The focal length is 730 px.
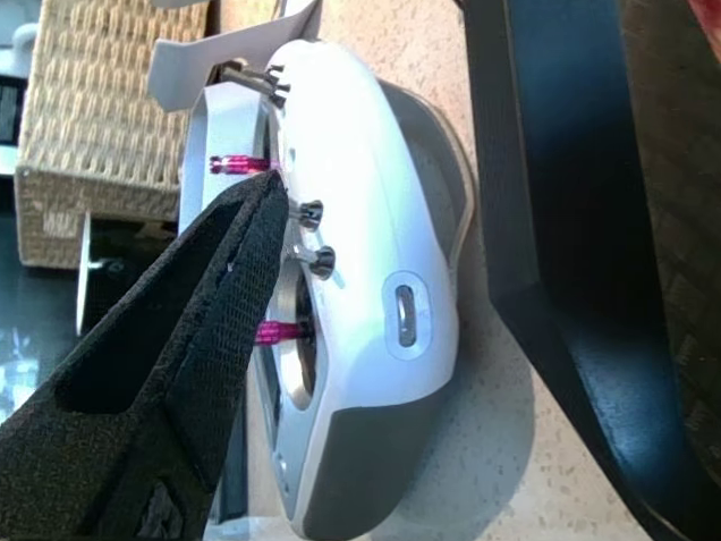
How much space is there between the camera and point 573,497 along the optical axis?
0.675 feet

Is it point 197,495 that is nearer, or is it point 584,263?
point 197,495

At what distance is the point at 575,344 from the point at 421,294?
0.213 feet

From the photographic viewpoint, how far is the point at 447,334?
0.742 ft

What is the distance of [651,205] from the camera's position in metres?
0.173

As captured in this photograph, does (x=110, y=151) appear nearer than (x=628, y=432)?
No

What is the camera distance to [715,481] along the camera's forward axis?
151 millimetres

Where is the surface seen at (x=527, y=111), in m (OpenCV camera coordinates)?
(0.042, -0.040, 0.182)

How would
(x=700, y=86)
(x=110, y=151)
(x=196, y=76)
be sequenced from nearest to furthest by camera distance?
(x=700, y=86)
(x=196, y=76)
(x=110, y=151)

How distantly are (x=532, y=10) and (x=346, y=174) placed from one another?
8.2cm

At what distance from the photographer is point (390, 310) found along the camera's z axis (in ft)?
0.726

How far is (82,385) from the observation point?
8.8cm

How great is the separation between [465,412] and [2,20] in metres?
1.580

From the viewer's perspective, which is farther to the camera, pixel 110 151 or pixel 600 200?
pixel 110 151

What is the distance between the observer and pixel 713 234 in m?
0.155

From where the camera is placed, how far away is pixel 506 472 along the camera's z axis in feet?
0.781

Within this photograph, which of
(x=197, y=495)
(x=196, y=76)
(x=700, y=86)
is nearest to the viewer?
(x=197, y=495)

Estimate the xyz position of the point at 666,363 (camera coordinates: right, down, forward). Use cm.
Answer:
(7.2, 2.2, 16.5)

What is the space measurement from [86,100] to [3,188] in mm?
320

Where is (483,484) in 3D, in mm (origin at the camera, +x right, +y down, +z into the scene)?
(42, 73, 252)

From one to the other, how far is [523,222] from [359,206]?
69 millimetres

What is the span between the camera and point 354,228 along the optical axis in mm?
231
